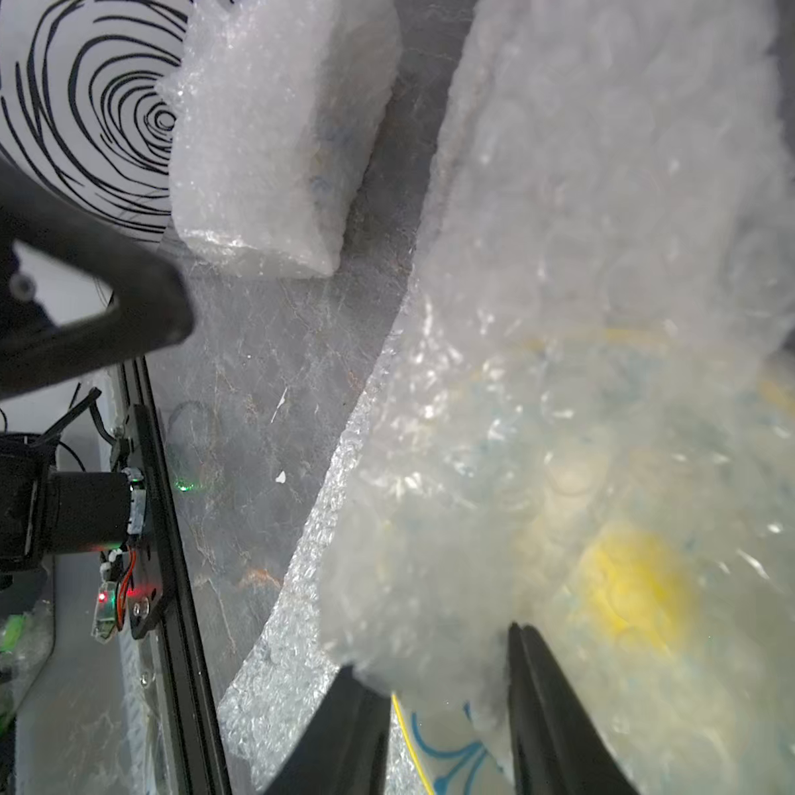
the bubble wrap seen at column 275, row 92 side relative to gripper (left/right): left
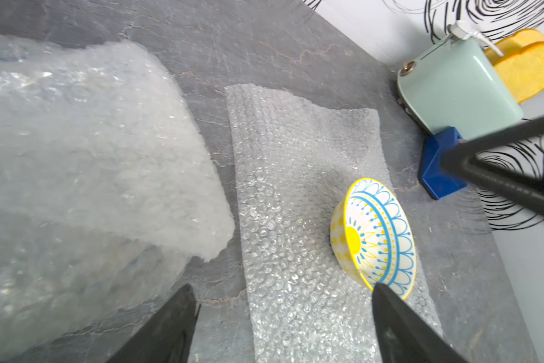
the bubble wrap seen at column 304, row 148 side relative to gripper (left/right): right
